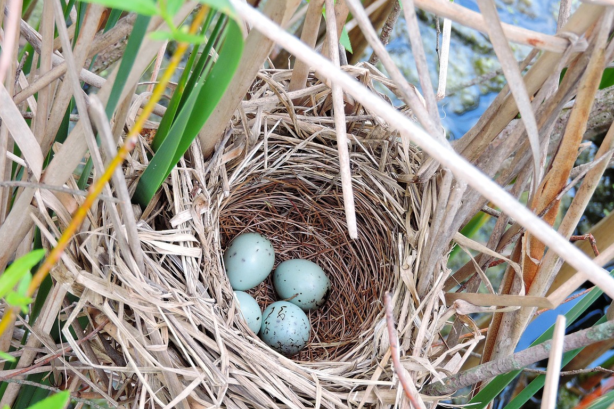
Is the surface at 164,319 nearer to the camera than the speckled egg at 301,283, or the other way round? Use a full sentence.
When the speckled egg at 301,283 and the surface at 164,319 are compared by distance to the camera, the closer is the surface at 164,319.
Is it the surface at 90,297 or the surface at 546,24 that's farther from the camera? Use a full sentence.
Of the surface at 90,297 and the surface at 546,24, the one with the larger depth is the surface at 546,24.
Checking: how far is the egg with dark spots at 285,328 from my camera right now? Use a full sentence.
The distance between the lens and the egg with dark spots at 285,328 is 0.326m.
What's the z-distance of the clutch of eggs from the camera? Use a full sentence.
The distance between the lens and the clutch of eggs is 0.348m.
